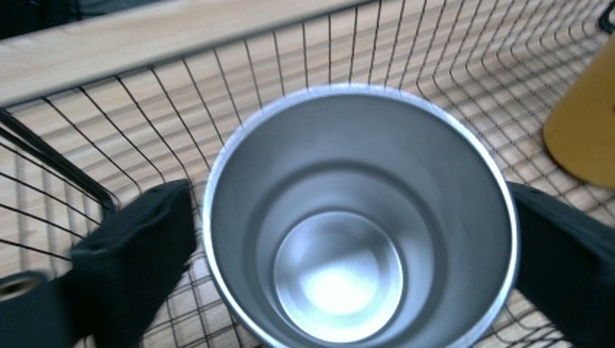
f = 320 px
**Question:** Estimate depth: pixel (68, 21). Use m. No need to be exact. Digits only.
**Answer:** 1.29

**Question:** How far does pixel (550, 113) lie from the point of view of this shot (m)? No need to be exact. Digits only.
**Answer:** 0.18

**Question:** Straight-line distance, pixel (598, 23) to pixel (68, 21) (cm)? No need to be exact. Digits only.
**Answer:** 169

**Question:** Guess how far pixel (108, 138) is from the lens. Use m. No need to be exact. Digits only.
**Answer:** 0.20

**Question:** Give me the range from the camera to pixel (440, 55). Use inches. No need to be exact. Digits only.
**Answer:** 9

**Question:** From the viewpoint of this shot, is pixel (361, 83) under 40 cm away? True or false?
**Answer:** True.

